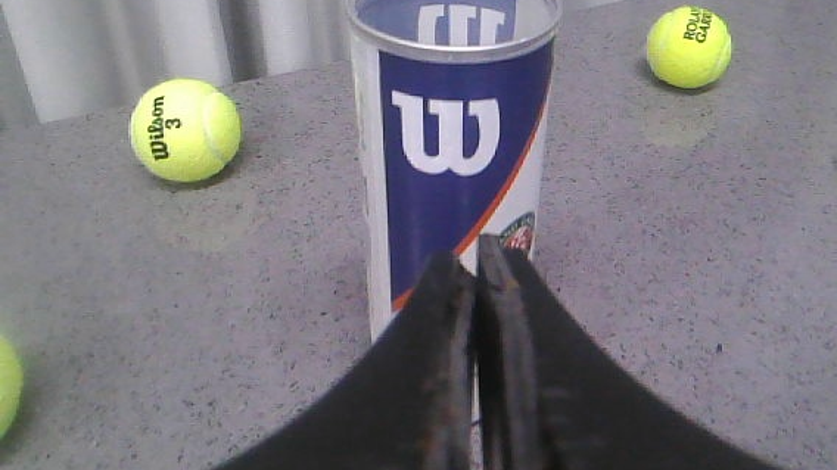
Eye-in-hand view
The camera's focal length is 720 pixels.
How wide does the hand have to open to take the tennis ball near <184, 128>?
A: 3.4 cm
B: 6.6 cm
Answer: B
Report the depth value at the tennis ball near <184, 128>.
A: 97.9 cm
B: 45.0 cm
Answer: B
